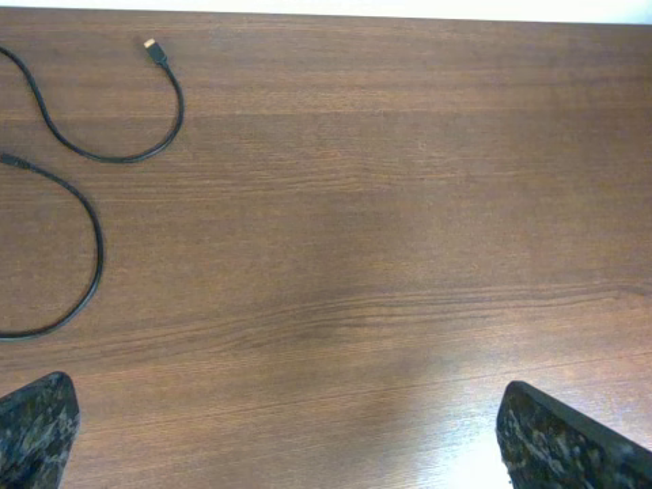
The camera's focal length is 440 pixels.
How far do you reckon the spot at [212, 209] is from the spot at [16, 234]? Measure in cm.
Best guess: 20.3 cm.

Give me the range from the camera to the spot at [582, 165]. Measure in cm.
Around 64.0 cm.

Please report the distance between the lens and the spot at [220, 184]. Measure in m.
The depth is 0.504 m.

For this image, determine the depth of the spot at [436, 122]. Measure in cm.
I'd say 59.7 cm.

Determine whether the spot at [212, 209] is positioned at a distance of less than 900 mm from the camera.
Yep

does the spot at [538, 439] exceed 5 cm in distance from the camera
Yep

